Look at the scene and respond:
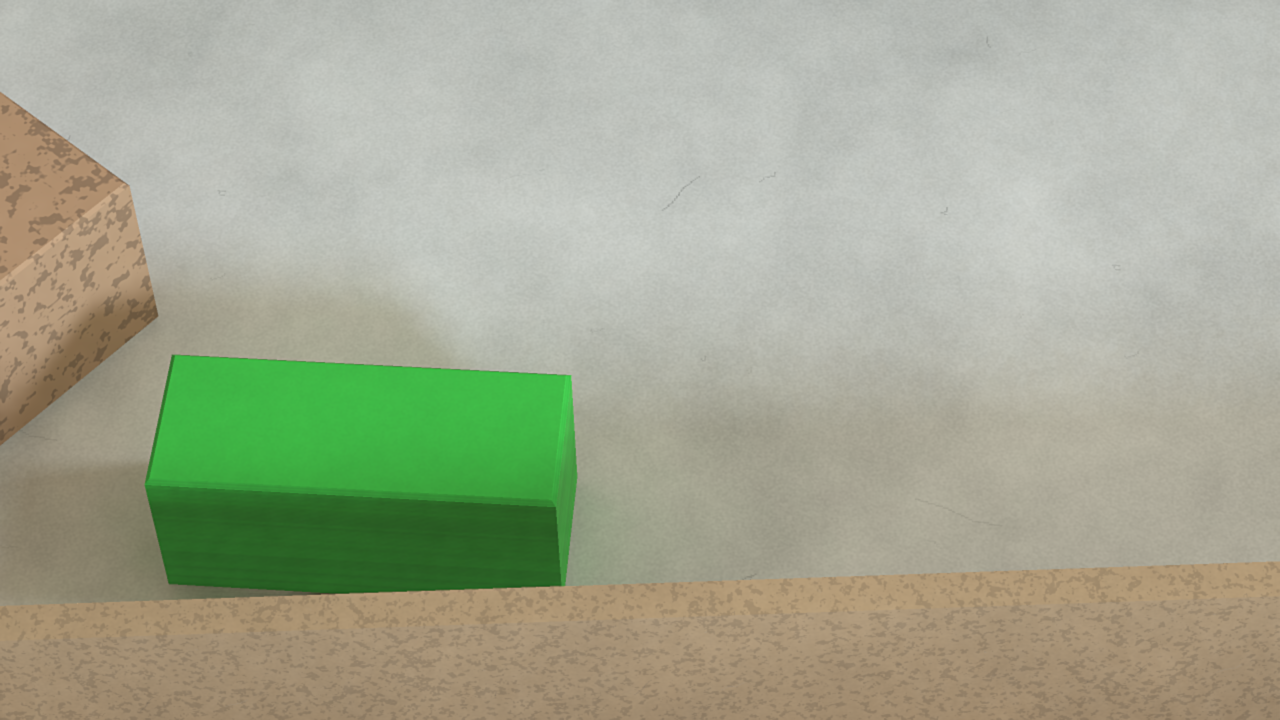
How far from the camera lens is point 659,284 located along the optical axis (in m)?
0.733

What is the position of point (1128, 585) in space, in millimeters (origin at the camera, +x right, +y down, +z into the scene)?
(89, 41, 592)

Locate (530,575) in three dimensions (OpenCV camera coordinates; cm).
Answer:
(-2.3, 4.5, 67.1)

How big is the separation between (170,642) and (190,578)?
9.2 cm

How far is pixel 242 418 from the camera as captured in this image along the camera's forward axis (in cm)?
66.4

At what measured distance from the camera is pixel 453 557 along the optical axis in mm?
668

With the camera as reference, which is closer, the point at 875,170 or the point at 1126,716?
the point at 1126,716

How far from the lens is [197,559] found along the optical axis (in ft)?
2.219

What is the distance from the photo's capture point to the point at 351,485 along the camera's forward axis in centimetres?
65.3

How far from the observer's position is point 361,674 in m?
0.602

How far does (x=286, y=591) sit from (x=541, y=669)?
100 mm

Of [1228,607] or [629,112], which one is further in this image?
[629,112]

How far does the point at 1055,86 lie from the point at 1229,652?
0.662 feet

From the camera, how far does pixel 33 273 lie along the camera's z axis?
0.683 m

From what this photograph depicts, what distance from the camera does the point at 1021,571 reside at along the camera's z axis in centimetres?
59.4

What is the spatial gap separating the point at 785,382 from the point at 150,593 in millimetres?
146

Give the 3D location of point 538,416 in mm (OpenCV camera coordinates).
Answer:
(-21, 12, 663)

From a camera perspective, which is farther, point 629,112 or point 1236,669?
point 629,112

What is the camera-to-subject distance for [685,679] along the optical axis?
606 mm

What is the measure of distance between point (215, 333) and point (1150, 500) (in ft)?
0.689

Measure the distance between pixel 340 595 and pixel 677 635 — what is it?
62 mm
